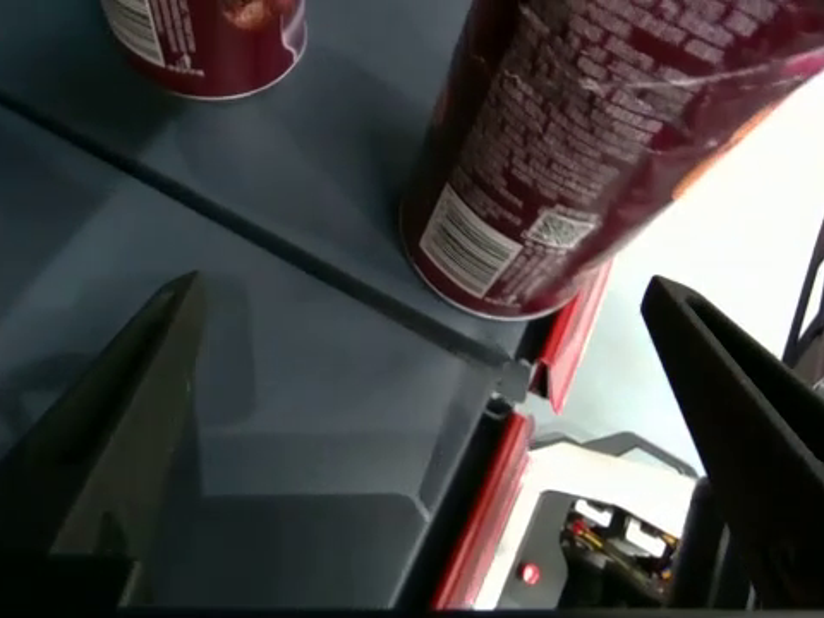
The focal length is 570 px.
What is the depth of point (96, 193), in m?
0.178
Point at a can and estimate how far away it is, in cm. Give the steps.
Position in the image: (213, 48)
Edges: (124, 50), (302, 50)
Span in the image = 302 - 124 = 178 px
Real span ≈ 5.9 cm
Depth = focal length × real span / span in the image = 570 × 5.9 / 178 = 18.9 cm
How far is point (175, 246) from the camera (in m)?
0.175
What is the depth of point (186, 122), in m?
0.191
